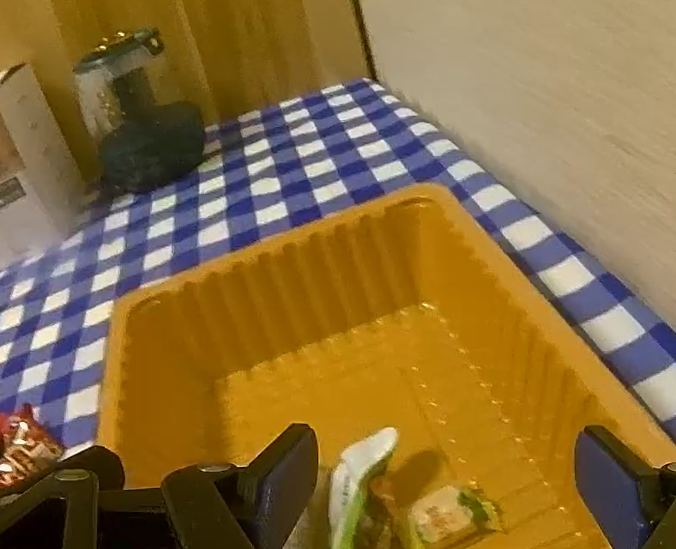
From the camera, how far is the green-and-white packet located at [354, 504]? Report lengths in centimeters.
25.9 cm
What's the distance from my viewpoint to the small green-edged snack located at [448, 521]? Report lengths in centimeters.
25.5 cm
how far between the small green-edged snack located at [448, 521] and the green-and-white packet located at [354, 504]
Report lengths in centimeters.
4.0 cm
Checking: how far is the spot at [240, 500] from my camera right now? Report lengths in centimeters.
9.5 cm
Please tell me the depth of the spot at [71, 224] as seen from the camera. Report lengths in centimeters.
69.8 cm
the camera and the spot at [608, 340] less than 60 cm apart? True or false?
True
